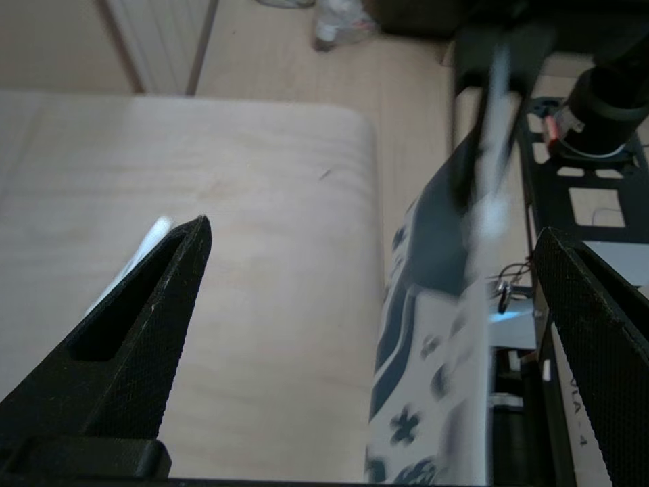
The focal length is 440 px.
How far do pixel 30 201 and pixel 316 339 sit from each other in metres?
0.217

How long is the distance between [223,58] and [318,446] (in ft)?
4.886

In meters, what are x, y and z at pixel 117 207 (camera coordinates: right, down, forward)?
(-0.140, -0.024, 0.303)

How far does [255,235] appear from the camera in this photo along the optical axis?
0.296 m

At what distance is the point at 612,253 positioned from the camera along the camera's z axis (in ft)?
1.536

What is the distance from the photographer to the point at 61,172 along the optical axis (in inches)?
12.43

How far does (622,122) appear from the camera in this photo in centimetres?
46.9

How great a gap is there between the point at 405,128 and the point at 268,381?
3.999ft

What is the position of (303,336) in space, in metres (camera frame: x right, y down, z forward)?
(-0.012, 0.056, 0.265)

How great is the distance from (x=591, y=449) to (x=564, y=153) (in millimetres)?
330

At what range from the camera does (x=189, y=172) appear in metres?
0.319

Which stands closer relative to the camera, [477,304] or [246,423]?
[477,304]

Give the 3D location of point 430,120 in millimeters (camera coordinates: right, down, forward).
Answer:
(333, -384, 1377)

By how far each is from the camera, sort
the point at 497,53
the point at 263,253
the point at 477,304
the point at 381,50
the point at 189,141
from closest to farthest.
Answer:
the point at 477,304 < the point at 497,53 < the point at 263,253 < the point at 189,141 < the point at 381,50

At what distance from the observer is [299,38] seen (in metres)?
1.541

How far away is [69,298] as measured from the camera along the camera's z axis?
27.3cm

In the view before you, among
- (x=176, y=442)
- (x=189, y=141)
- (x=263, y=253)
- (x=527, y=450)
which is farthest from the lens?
(x=527, y=450)

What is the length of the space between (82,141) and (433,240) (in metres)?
0.276

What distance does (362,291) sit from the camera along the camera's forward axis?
11.09 inches

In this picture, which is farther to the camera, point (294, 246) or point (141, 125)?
point (141, 125)

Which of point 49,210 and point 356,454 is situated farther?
point 49,210

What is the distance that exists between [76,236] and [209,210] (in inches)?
3.40

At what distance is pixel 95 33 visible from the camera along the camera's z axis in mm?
311
